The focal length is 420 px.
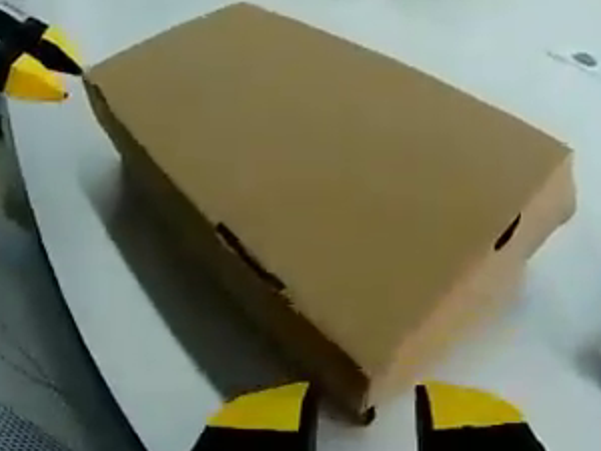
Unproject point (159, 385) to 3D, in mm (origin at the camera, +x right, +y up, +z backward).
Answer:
(-80, -88, -213)

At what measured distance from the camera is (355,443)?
0.605 feet

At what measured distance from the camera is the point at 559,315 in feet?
0.701

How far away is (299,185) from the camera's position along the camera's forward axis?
0.185 meters

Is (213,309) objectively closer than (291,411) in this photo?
No

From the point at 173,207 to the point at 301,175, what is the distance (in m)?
0.078

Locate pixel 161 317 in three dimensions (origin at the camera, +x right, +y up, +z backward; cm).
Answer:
(-8.5, -5.6, -24.2)

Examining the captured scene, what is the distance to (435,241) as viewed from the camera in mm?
155

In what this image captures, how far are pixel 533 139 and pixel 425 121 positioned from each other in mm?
56

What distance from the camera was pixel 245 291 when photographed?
188mm

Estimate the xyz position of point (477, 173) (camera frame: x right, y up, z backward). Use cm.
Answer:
(7.7, 2.3, -17.3)

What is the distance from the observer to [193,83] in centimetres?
25.4

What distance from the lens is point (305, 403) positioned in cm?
10.1

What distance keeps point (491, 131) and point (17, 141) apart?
1.540 ft

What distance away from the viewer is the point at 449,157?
18.1 centimetres

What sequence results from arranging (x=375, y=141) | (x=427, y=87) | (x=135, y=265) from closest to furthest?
(x=375, y=141) → (x=427, y=87) → (x=135, y=265)

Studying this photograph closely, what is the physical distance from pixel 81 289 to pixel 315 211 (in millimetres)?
186

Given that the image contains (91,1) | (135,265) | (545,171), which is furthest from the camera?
(91,1)

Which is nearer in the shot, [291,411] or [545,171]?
[291,411]

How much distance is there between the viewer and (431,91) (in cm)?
21.7

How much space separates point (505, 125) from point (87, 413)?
0.283m

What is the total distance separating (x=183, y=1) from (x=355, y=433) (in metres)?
0.701

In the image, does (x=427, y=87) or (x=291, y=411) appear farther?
(x=427, y=87)
